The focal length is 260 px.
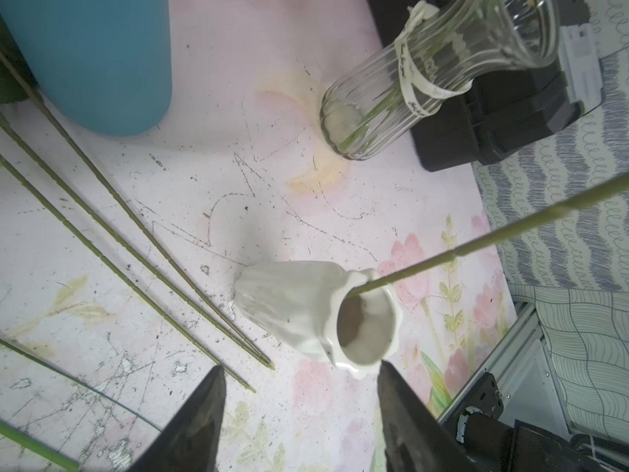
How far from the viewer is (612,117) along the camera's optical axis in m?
0.41

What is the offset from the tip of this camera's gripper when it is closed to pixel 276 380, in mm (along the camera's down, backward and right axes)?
(103, -202, -38)

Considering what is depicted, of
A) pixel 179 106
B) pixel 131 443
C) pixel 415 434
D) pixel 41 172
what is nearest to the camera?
pixel 415 434

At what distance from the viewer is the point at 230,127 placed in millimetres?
292

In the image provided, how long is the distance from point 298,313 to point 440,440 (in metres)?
0.10

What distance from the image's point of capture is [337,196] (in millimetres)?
361

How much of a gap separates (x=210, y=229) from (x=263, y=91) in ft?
0.56

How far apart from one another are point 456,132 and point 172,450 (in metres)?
0.43

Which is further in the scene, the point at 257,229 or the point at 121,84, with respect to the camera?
the point at 257,229

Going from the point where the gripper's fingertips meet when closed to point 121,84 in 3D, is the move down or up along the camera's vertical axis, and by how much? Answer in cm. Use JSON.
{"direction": "up", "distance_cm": 14.6}

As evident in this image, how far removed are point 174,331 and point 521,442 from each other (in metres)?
0.42

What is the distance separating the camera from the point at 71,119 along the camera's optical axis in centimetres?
21.7

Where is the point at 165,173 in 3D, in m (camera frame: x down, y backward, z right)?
(-0.059, -0.255, -0.149)

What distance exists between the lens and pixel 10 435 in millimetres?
188

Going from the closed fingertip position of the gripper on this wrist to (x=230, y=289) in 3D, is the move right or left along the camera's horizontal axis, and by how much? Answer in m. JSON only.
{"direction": "left", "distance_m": 0.086}

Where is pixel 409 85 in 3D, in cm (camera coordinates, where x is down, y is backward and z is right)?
(-13.0, -24.5, 8.7)

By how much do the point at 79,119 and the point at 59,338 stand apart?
0.551ft

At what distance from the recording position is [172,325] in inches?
9.81

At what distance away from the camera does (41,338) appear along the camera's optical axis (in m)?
0.20

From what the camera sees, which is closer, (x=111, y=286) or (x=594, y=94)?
(x=111, y=286)

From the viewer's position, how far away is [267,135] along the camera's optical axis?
0.32 meters

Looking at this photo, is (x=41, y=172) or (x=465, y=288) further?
(x=465, y=288)

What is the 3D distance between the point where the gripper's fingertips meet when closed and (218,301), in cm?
20.1

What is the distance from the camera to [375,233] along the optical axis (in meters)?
0.39

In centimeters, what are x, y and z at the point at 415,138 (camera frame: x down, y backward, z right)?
(-15.1, -44.0, 16.5)

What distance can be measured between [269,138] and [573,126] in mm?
500

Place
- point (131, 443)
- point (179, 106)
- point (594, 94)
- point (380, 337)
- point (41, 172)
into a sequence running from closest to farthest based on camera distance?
point (380, 337), point (41, 172), point (131, 443), point (179, 106), point (594, 94)
